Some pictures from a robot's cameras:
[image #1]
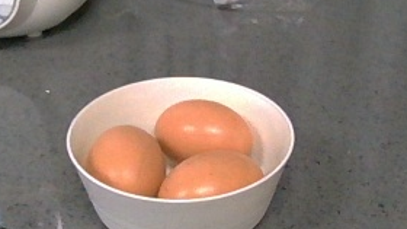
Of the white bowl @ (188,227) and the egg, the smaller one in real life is the egg.
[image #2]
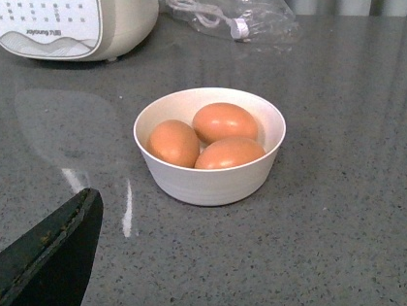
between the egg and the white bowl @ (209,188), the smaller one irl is the egg.
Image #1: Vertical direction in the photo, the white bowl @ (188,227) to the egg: up.
